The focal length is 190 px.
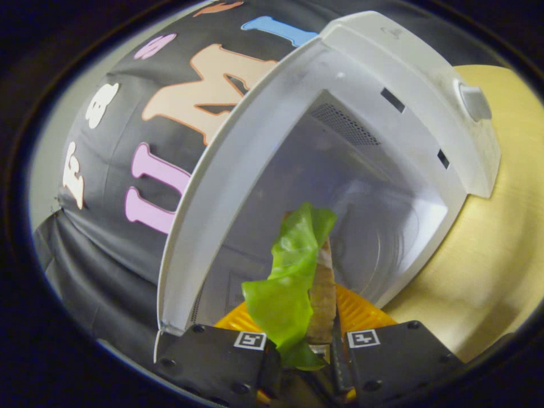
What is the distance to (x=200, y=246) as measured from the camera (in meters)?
0.11

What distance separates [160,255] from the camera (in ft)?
1.58

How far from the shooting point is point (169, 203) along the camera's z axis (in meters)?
0.49

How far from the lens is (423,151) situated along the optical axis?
0.10m

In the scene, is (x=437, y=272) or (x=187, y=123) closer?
(x=437, y=272)

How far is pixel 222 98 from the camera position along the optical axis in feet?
1.41

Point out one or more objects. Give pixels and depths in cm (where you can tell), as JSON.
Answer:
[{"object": "food", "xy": [301, 283], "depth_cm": 8.6}, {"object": "glass turntable", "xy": [375, 249]}]

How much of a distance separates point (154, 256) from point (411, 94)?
2.247ft

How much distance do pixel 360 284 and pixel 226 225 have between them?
0.17 meters

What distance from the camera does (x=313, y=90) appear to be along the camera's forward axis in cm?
8.4

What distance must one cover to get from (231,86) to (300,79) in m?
0.48

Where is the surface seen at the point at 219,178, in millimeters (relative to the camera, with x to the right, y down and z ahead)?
(-29, -16, 96)

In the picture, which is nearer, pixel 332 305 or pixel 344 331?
pixel 344 331

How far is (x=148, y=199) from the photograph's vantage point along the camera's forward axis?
47.0cm

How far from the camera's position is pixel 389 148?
0.360 ft

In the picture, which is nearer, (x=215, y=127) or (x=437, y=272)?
(x=437, y=272)

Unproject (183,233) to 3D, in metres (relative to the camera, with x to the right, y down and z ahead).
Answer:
(-0.056, 0.020, 0.103)

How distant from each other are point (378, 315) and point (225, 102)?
579 mm
